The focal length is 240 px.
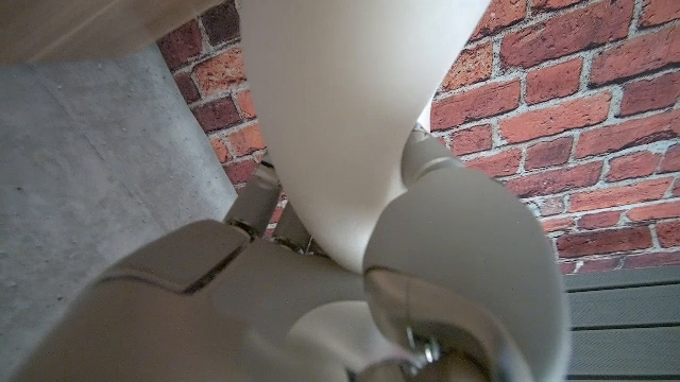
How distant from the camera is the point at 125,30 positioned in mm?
390

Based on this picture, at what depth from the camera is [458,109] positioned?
47.7 cm

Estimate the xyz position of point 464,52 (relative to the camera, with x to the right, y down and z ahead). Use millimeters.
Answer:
(218, -247, 428)

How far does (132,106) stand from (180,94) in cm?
9.4

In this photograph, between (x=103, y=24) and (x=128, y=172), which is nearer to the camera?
(x=103, y=24)

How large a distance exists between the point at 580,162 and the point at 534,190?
0.299 ft

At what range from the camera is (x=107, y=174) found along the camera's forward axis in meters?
0.45

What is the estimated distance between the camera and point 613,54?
399 mm

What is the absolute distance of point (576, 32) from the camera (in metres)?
0.39

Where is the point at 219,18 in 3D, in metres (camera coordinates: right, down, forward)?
(-0.242, -0.324, 0.456)

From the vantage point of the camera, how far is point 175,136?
58.7 centimetres

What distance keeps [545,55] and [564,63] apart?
36mm

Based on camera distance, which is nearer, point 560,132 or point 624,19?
point 624,19

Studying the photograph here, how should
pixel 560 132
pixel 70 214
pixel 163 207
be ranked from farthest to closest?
pixel 163 207 > pixel 560 132 > pixel 70 214

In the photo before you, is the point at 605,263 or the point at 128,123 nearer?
the point at 128,123

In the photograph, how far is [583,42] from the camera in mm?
396

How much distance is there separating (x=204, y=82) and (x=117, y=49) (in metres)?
0.14

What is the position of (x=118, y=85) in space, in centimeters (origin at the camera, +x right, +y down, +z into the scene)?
(-46.4, -21.8, 48.5)

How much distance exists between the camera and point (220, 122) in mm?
562

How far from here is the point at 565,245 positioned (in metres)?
0.61

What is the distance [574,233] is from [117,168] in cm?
104.6

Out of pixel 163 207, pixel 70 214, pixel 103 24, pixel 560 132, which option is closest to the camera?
pixel 103 24

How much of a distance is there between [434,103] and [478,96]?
0.08 m
